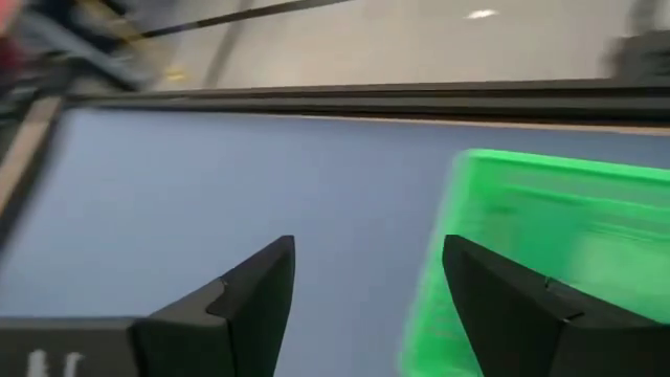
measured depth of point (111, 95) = 493 mm
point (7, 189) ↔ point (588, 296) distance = 747 mm
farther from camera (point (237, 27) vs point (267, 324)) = point (237, 27)
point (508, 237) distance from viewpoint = 171 mm
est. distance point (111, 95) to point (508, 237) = 553 mm
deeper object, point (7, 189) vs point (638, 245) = point (7, 189)
